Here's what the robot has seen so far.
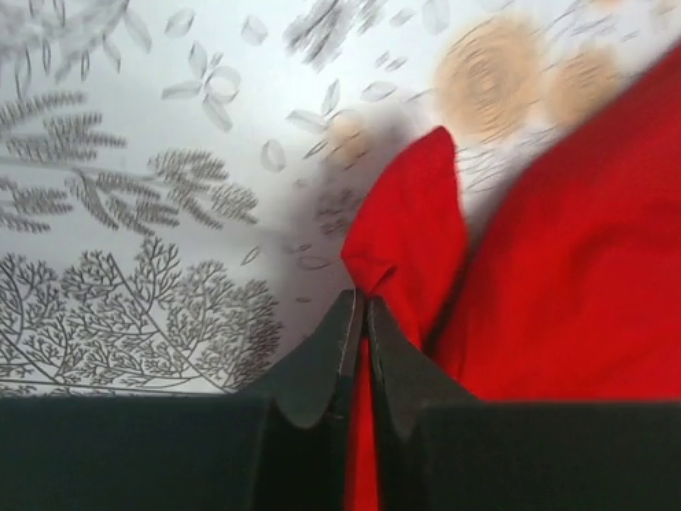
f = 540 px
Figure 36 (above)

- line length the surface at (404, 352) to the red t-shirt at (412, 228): 0.08 metres.
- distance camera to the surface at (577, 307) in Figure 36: 0.22 metres.
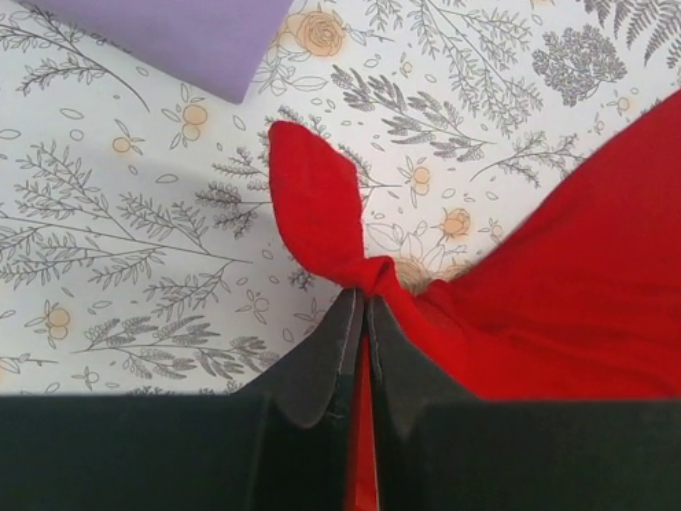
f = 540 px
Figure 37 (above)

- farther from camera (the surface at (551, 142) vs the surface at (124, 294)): The surface at (551, 142).
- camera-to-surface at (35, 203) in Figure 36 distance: 0.14 metres.
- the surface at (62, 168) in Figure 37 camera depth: 0.29 metres.
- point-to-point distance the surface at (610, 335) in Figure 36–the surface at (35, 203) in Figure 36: 0.23 metres.
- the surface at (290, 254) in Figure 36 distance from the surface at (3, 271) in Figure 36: 0.08 metres.
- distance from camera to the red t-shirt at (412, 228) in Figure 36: 0.17 metres.
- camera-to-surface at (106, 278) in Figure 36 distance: 0.15 metres.
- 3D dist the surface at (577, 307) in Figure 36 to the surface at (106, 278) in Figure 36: 0.18 metres.
